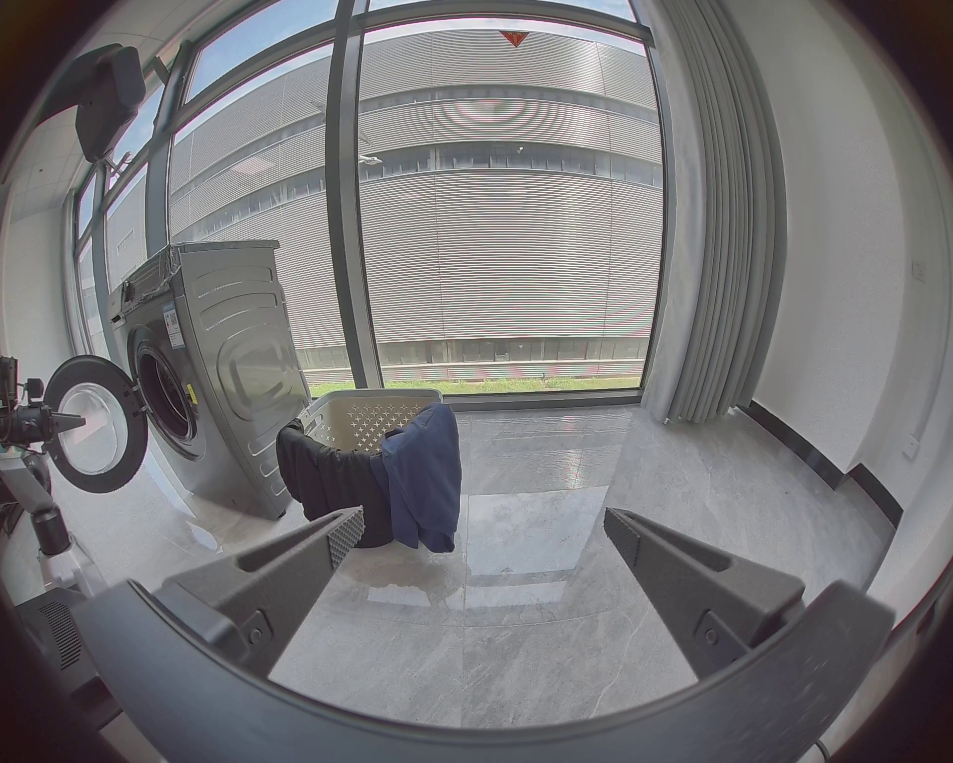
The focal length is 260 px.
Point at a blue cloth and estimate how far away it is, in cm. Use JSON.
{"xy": [418, 473], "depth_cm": 48.6}
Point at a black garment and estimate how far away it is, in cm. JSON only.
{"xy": [325, 478], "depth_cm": 50.8}
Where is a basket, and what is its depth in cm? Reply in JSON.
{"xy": [349, 419], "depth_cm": 76.0}
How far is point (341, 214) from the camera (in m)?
0.834
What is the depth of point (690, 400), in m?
1.003
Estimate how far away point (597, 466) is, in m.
0.881
